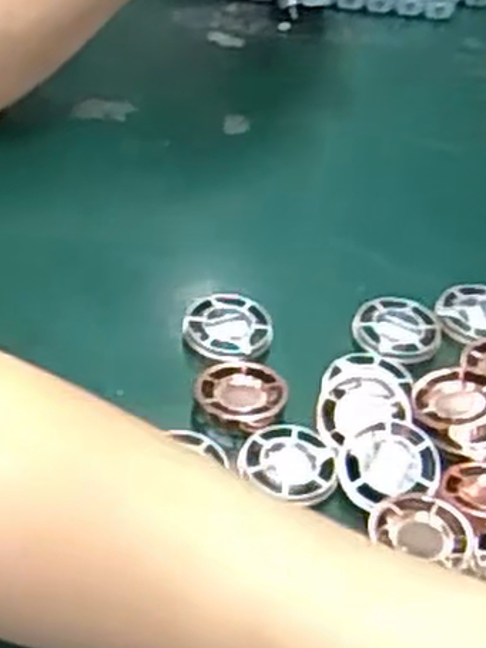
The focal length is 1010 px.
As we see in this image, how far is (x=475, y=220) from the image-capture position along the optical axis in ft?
1.856

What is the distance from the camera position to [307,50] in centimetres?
68.5

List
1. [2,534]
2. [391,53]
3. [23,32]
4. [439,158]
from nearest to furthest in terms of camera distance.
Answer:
[2,534]
[23,32]
[439,158]
[391,53]

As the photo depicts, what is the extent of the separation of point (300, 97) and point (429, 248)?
0.498 ft

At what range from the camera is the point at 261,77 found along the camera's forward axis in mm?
654

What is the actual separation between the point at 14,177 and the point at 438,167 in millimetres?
236

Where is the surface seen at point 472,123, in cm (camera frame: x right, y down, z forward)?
(13.6, -11.7, 63.9)

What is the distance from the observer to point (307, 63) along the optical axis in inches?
26.38

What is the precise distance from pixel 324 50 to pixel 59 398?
0.456 m

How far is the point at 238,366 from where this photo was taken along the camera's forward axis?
0.444 m

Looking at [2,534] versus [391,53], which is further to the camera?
[391,53]

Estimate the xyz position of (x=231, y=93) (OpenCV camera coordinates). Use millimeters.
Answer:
(-8, -136, 638)

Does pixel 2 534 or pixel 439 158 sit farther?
pixel 439 158

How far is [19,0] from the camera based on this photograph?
21.12 inches

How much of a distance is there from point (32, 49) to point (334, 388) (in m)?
0.249

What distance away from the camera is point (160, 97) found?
628 millimetres

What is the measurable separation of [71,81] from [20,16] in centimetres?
8.0

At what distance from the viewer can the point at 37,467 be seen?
26.3 centimetres

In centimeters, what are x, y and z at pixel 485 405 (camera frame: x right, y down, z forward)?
(10.0, 3.4, 42.4)

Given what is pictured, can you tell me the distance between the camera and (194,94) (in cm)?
63.4

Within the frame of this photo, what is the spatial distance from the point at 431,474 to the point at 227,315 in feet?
0.408

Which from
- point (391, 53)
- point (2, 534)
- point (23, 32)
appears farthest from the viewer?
point (391, 53)
